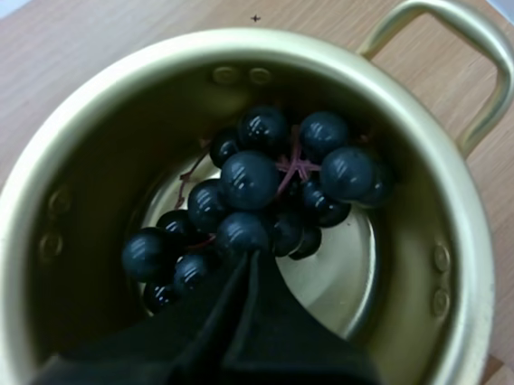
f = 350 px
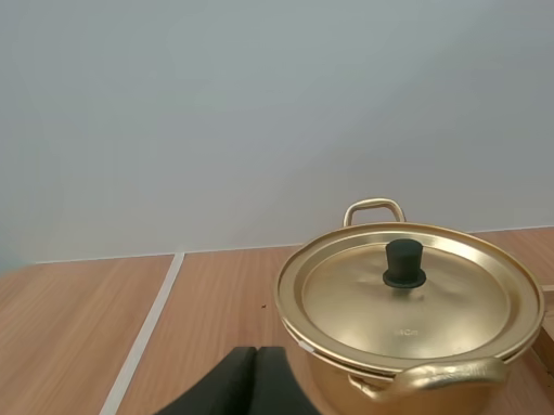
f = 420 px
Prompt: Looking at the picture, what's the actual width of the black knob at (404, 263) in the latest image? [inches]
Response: Approx. 0.8 inches.

